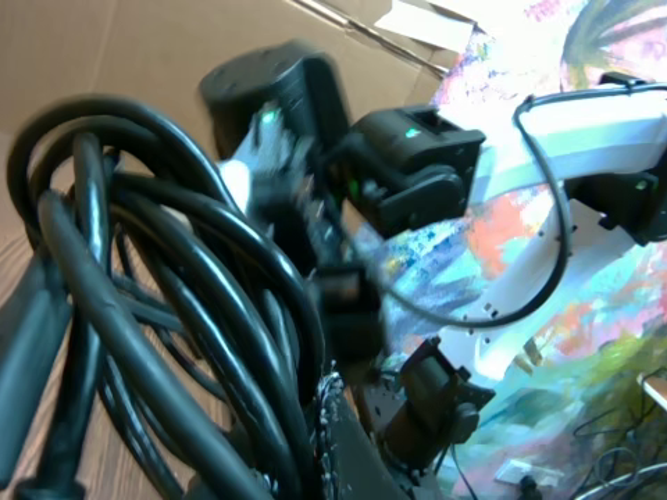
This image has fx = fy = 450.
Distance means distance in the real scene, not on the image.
Please estimate how far the spot at (97, 452) lies from the spot at (203, 257). No need to be exact. roughly 16 in
Seen from the camera, which is farther off, the spot at (206, 464) or the spot at (637, 361)? the spot at (637, 361)
What's the z-distance of the spot at (470, 177) from the camera? No need to be exact. roughly 11 in
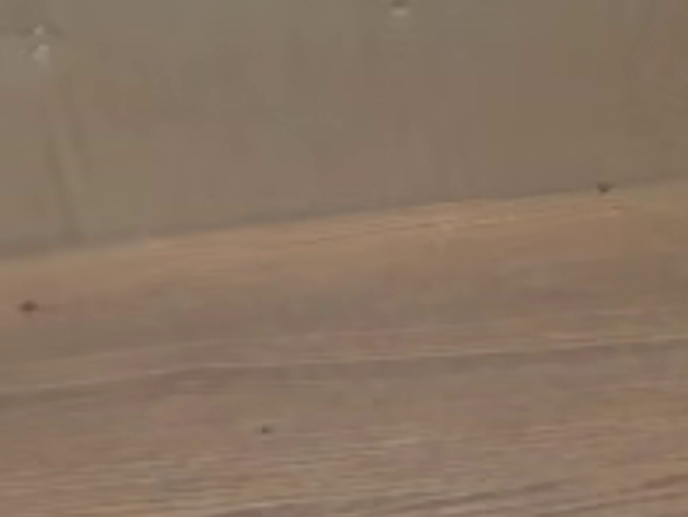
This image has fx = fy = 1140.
Please estimate how far the spot at (469, 96) lies from the spot at (256, 221). No need to be exact. roughly 5 in
Seen from the camera, which is farther off, the spot at (619, 382) or the spot at (256, 221)? the spot at (256, 221)
What's the z-distance of the spot at (323, 473) from the camera? No need to be exact. roughly 17 in
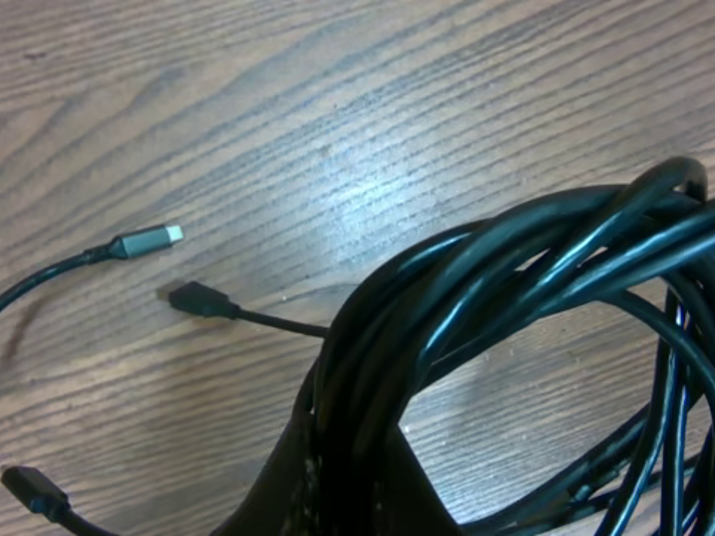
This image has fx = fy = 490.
Please estimate how far the spot at (361, 91) lies from the spot at (221, 460). No need to be exact. roughly 8 in
Seen from the camera, which is farther off, the spot at (12, 54) or the spot at (714, 344)? the spot at (12, 54)
What's the z-distance of the spot at (553, 131) from the camera? No need to be exact. roughly 10 in
